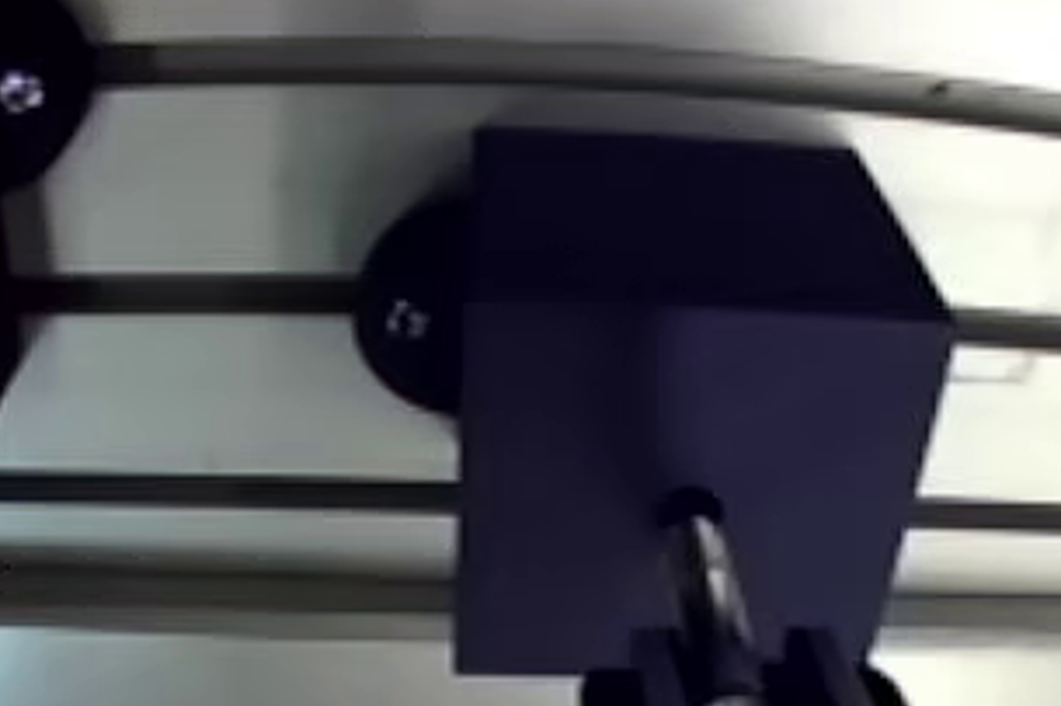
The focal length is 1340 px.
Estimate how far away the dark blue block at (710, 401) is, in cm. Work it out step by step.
Actual span ≈ 7.4 cm
Opposite edges: (460, 401), (937, 401)
Apparent span = 937 − 460 = 477 px
Distance from the camera = focal length × actual span ÷ apparent span = 1340 × 7.4 ÷ 477 = 20.8 cm
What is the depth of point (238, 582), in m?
0.313
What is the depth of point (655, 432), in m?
0.202
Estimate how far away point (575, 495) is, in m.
0.209
